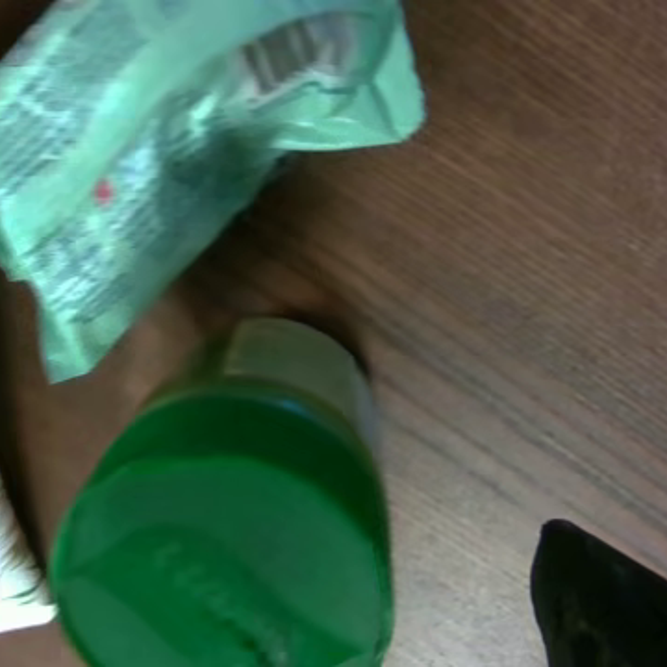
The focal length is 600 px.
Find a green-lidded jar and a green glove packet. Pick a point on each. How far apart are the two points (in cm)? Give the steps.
Green-lidded jar: pixel (219, 567), depth ~ 10.5 cm
Green glove packet: pixel (125, 130), depth ~ 13.2 cm
Offset across the image ~ 8.8 cm
Depth offset = 13.2 - 10.5 = 2.7 cm
Straight-line distance = sqrt(offset across the image**2 + depth offset**2) = sqrt(8.8**2 + 2.7**2) = 9.2 cm
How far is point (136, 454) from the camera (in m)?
0.108
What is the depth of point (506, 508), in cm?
18.8
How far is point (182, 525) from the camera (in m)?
0.105
